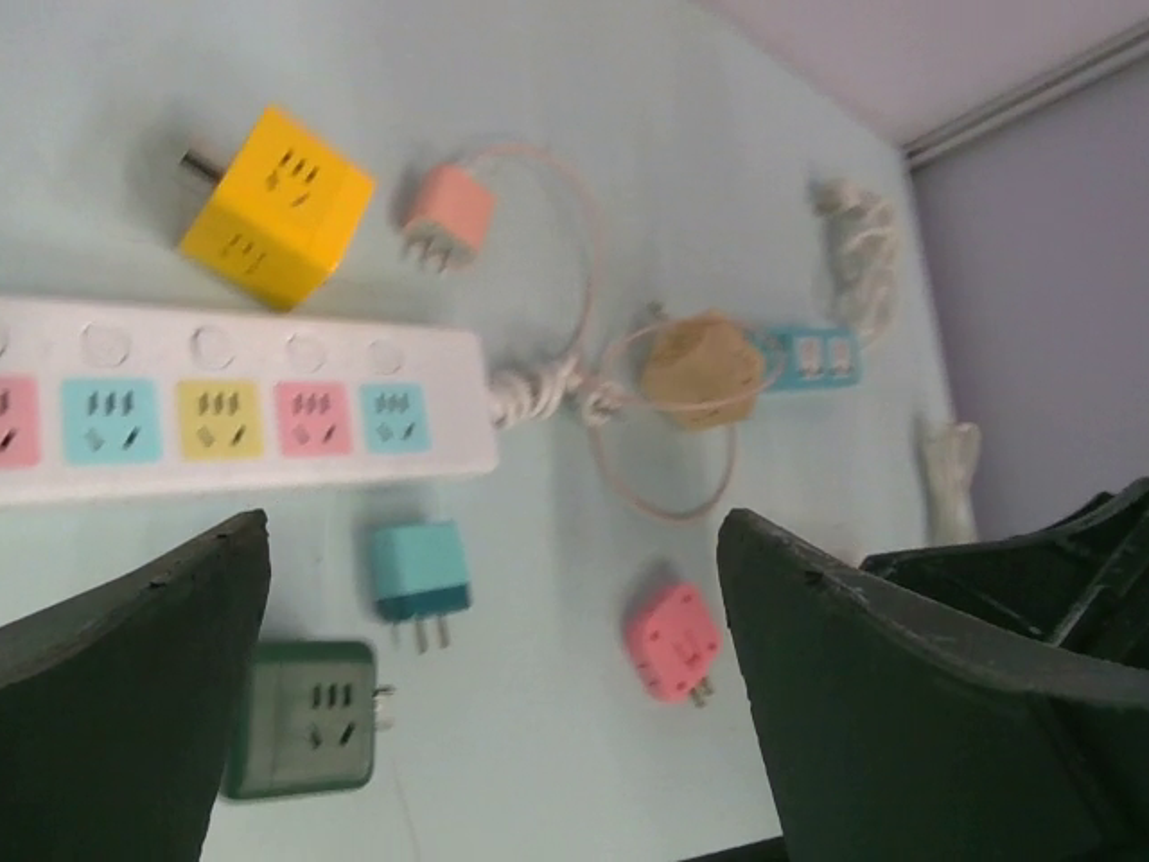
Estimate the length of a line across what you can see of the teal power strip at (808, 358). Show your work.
Actual size ~ 5.1 cm
Opposite edges: (808, 328), (810, 391)
Size in the image = sqrt((810 - 808)**2 + (391 - 328)**2) = 63 px
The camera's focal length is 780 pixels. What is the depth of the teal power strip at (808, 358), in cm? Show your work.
Depth = focal length * actual size / size in the image = 780 * 5.1 / 63 = 63.1 cm
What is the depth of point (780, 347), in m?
0.59
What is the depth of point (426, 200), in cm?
42.7
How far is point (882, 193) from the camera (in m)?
0.87
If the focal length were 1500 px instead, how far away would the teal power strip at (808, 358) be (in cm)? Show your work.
Depth = focal length * actual size / size in the image = 1500 * 5.1 / 63 = 121.4 cm
